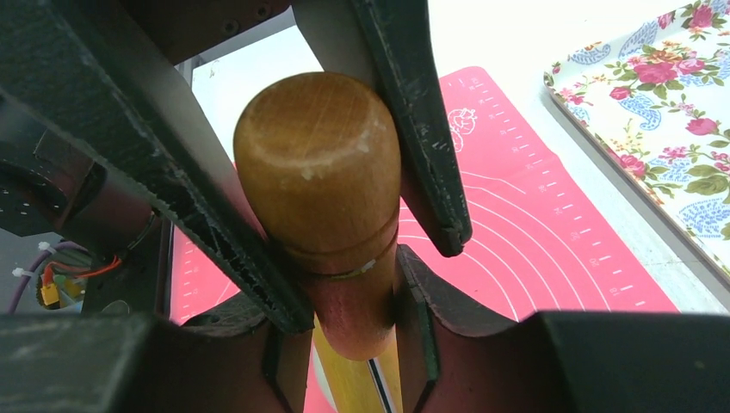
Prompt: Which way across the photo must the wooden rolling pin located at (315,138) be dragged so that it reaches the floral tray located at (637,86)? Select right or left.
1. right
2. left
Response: 1

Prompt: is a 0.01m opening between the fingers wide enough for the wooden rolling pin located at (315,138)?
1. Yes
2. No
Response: 2

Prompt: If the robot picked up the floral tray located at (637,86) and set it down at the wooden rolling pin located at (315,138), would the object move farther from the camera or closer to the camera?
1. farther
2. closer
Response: 2

